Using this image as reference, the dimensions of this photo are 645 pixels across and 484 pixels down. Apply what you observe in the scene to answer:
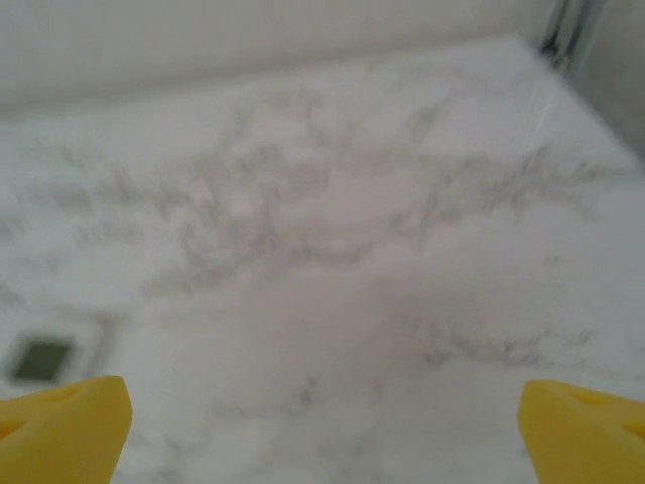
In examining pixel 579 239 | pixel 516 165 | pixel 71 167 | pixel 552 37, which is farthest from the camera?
pixel 552 37

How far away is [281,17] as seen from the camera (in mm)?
406

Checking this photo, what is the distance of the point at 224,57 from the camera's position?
0.431 meters

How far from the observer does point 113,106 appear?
0.429m

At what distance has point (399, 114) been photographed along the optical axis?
0.368 metres

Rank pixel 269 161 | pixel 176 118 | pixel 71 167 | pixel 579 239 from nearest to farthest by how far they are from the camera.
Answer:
pixel 579 239
pixel 269 161
pixel 71 167
pixel 176 118

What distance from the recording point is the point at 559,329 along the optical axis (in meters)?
0.228

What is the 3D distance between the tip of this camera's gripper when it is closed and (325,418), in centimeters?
13.1

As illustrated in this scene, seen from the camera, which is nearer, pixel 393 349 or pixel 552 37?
pixel 393 349

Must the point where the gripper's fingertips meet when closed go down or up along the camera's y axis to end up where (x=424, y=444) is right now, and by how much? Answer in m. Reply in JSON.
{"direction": "down", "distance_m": 0.064}

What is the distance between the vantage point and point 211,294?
0.874 ft

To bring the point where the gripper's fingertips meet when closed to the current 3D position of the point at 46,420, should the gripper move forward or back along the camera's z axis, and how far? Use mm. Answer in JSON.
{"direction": "back", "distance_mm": 24}

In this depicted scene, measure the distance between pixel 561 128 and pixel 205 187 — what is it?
307 mm

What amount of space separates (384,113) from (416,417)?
270 millimetres

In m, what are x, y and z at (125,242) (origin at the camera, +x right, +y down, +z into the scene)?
(-0.151, -0.002, 0.303)

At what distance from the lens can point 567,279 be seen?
0.811 feet

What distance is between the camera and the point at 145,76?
0.435 m

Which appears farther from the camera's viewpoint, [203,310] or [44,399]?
[203,310]

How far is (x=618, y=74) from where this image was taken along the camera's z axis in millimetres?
388

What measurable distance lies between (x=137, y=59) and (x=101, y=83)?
0.052 metres

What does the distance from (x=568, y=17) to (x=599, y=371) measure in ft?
1.294

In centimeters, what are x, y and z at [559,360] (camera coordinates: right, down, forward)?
(13.1, 6.4, 21.7)

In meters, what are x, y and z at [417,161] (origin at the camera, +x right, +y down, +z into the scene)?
(0.079, -0.069, 0.326)

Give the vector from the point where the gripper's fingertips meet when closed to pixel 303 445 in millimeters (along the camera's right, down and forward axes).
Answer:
(-10, 67, 111)

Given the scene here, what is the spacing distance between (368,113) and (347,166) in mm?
77

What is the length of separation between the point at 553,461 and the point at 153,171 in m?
0.354

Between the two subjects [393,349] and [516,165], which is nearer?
[393,349]
